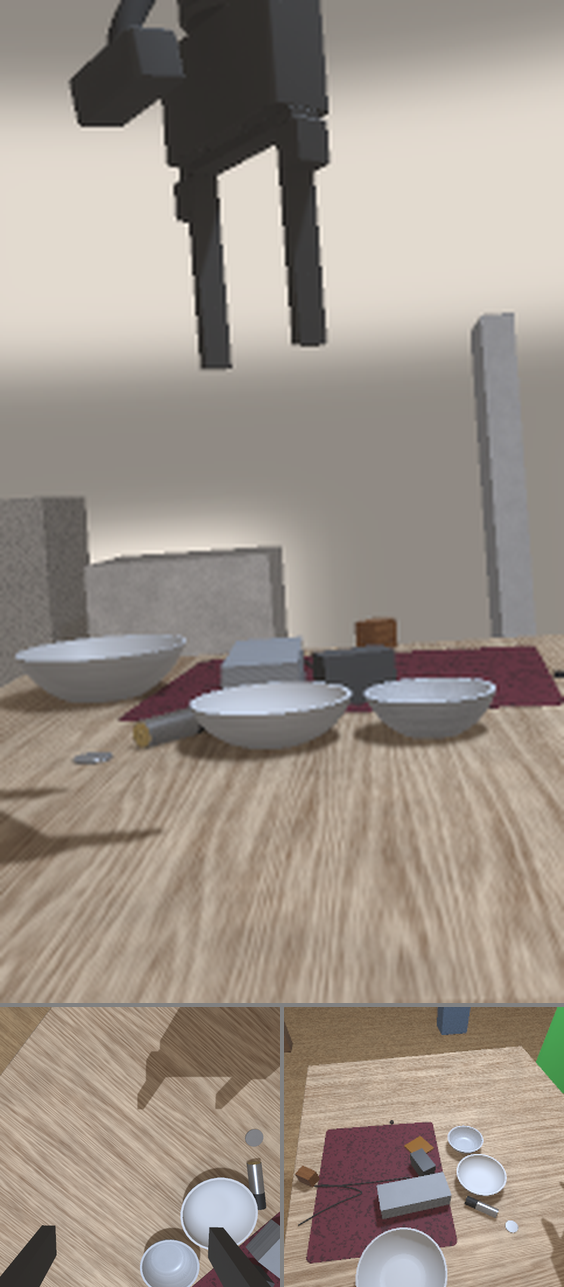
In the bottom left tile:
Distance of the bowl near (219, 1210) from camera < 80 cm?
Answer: Yes
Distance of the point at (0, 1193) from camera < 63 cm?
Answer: Yes
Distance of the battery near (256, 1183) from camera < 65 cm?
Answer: Yes
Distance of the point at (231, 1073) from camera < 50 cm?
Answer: Yes
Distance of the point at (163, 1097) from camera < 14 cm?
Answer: No
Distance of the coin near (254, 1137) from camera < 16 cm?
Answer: No
